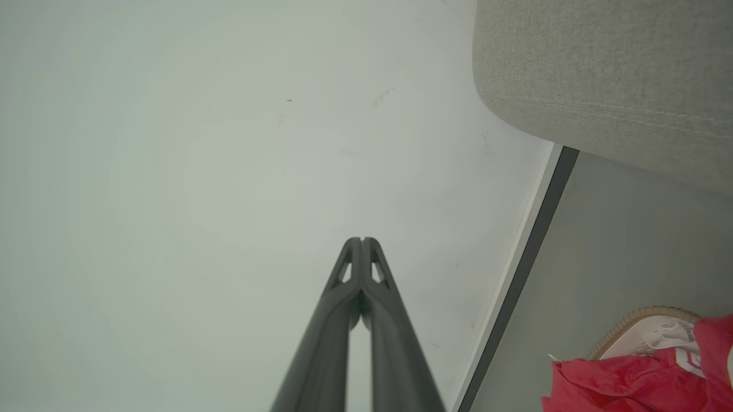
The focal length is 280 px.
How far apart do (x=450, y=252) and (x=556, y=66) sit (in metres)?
0.312

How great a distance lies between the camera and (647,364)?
220 mm

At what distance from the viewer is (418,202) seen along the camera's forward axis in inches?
15.78

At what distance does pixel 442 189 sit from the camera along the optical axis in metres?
0.398

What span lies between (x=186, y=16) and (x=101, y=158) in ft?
0.647

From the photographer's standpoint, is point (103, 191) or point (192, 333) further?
point (192, 333)

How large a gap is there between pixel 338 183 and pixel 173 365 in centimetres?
40.3

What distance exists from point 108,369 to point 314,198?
441 mm

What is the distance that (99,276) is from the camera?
1.228 feet

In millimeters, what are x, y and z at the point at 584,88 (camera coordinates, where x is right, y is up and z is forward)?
(123, 65, 151)

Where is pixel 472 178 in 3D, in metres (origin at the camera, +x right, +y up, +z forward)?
(0.153, 0.038, 0.397)

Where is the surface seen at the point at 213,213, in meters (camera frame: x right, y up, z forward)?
(-0.200, -0.011, 0.369)

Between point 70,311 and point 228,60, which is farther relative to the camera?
point 70,311

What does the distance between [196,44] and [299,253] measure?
284 millimetres

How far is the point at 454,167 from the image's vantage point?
389mm

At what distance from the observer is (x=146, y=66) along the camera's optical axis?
0.993 feet

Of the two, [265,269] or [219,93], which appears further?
[265,269]

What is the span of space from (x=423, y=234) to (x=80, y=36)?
47.6cm

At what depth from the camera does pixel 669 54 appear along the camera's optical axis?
10.9cm

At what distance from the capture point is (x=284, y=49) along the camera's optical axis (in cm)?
31.6

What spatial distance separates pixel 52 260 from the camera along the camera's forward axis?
35.8 cm
